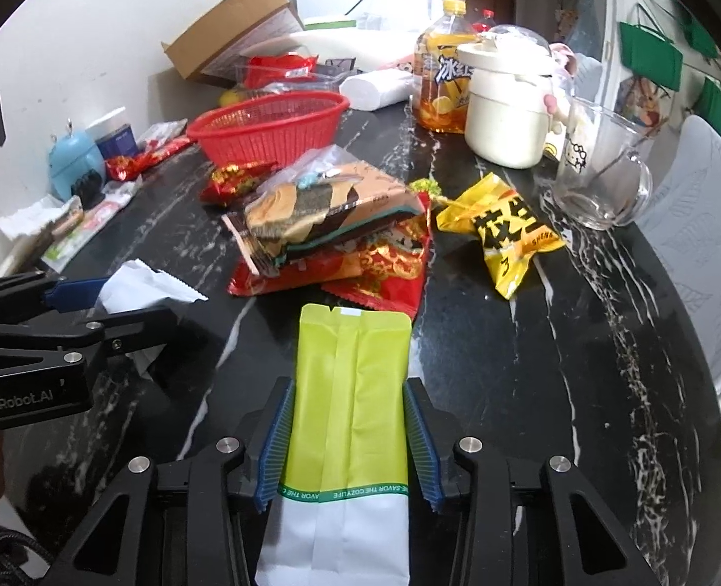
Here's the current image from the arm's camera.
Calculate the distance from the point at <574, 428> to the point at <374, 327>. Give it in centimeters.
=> 11.4
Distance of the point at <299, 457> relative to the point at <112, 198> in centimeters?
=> 39.3
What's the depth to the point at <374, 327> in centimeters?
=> 14.0
